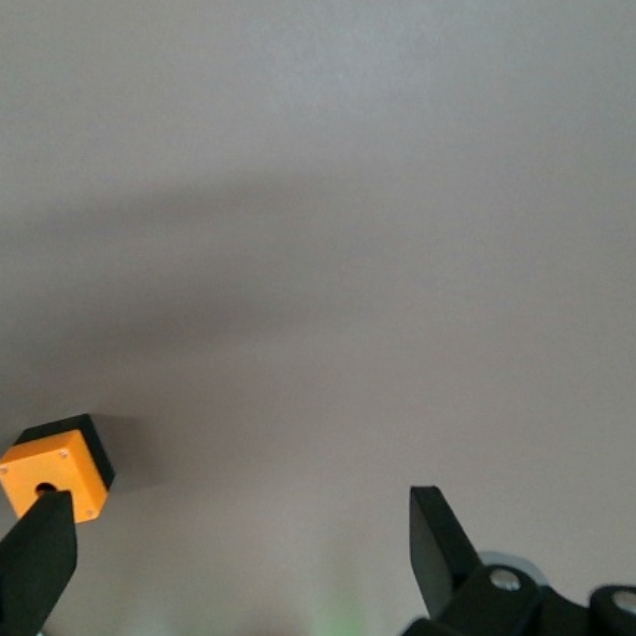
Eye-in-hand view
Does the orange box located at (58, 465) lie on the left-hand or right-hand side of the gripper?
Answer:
left
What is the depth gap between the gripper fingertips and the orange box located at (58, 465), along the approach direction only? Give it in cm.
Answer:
33
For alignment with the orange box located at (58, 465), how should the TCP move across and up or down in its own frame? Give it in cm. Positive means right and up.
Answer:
(-18, -14)
